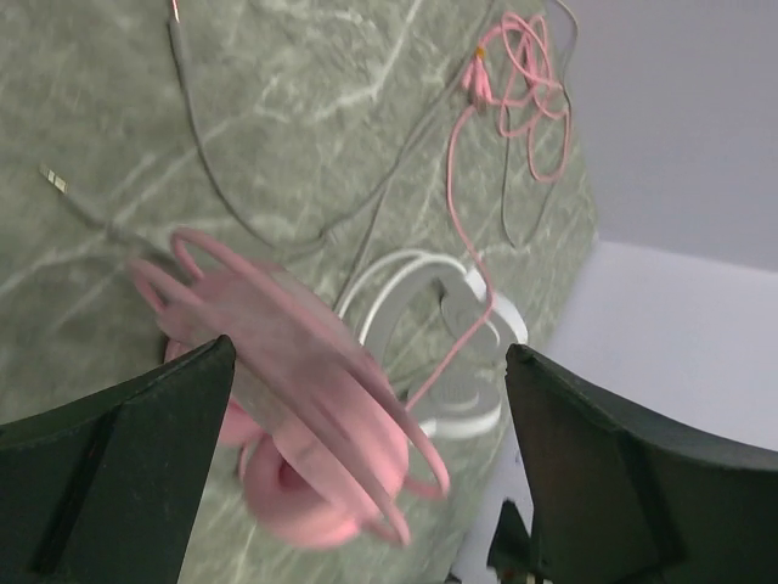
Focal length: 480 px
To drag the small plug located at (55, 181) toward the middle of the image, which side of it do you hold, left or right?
right
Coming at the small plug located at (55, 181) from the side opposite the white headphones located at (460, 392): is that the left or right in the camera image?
left
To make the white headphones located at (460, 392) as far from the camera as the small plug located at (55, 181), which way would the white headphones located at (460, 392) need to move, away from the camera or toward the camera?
toward the camera
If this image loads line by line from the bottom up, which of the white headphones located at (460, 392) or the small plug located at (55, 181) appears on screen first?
the white headphones
